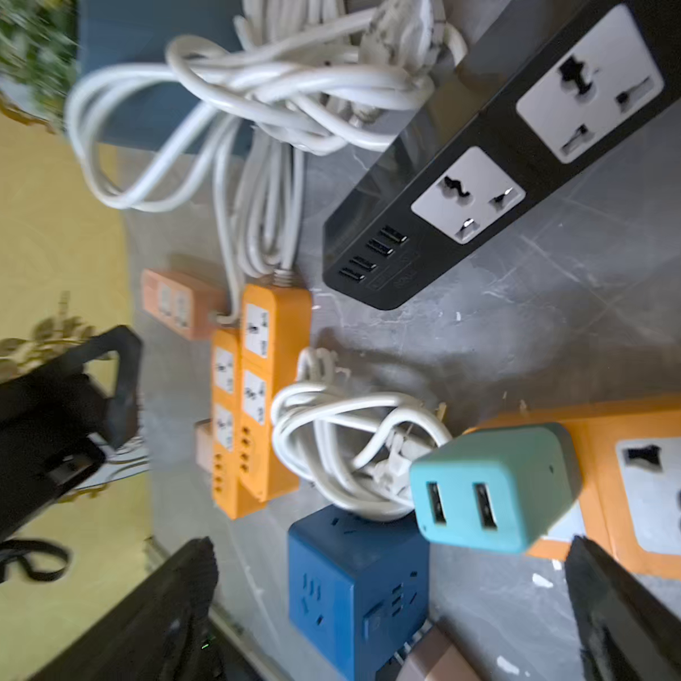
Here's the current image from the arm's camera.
1. I need the orange socket strip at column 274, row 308 at the teal charger plug. Do I move it left or right in the picture?
right
2. Relative to the photo, should the teal charger plug be pushed down or up so it arrives at the orange socket strip?
up
3. The teal charger plug is fixed in place. Closer to the camera or farther from it: which way does the orange socket strip have to go to reach it?
closer
